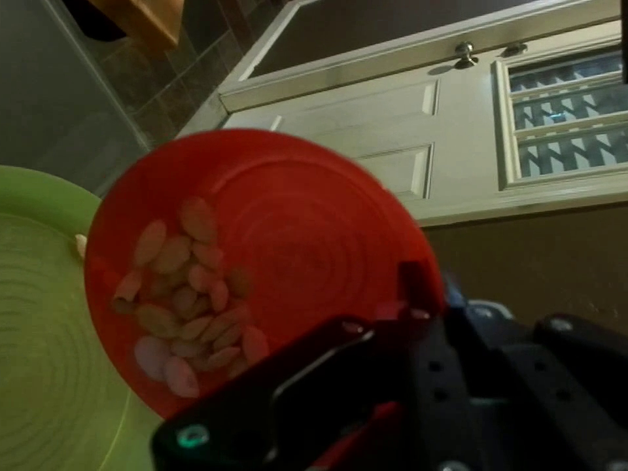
- What's the camera depth reading for point x=42, y=400 (cm)? No need to be exact.
= 24
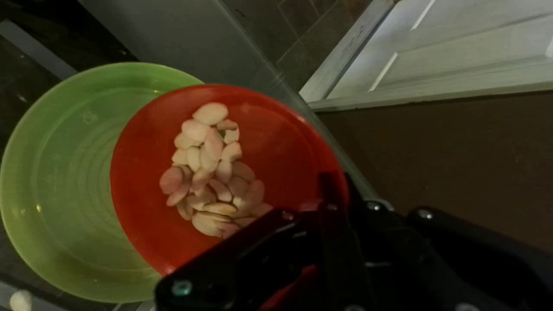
- What's the camera depth reading for point x=401, y=134 (cm)? No need to be exact.
= 78
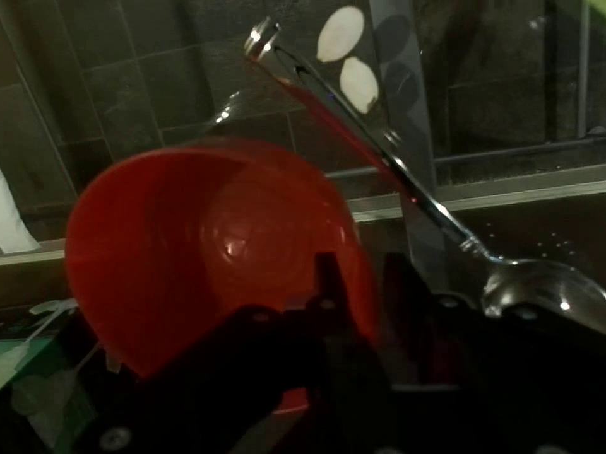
- What's the camera depth reading for point x=118, y=142 (cm)? No need to be exact.
= 109
